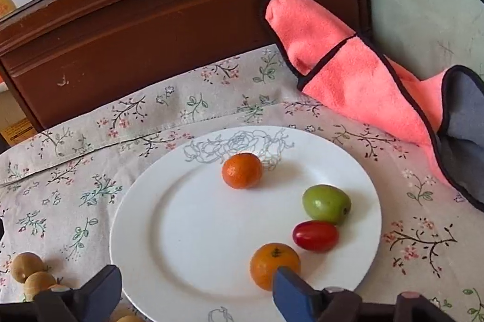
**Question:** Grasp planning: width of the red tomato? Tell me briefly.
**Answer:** The red tomato: about 0.8 in.

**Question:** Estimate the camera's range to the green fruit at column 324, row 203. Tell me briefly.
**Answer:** Maybe 8.9 in.

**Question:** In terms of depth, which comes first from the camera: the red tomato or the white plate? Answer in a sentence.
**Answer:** That's the red tomato.

